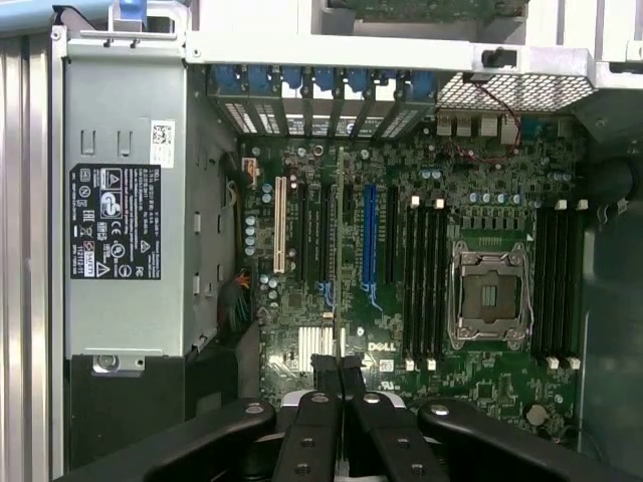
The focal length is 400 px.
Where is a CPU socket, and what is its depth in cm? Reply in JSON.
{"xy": [489, 310], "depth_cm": 37.1}
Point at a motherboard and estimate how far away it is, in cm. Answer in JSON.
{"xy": [418, 255], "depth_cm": 36.8}
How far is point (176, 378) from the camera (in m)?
0.22
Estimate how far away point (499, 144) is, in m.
0.34
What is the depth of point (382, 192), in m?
0.37
